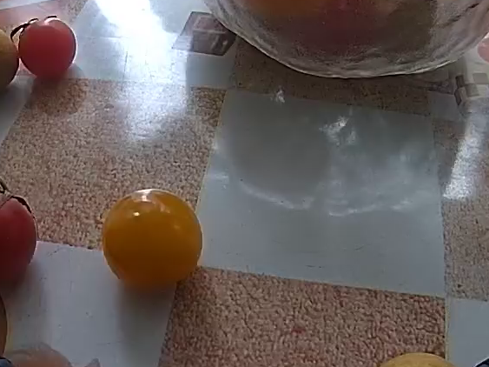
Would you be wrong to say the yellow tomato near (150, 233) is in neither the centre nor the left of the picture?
yes
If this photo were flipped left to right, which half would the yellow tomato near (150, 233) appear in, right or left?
right
